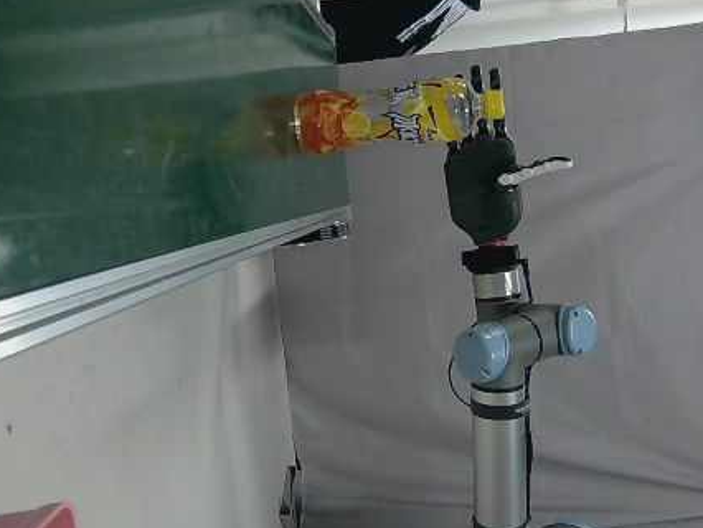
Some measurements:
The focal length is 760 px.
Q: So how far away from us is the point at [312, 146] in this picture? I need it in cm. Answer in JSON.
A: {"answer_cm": 85.0}
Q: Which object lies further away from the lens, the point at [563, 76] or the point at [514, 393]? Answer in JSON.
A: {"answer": "point at [563, 76]"}
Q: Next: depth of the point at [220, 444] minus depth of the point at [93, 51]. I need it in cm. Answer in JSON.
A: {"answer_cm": 78.2}
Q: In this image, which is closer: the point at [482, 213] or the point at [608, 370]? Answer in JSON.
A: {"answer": "point at [482, 213]"}
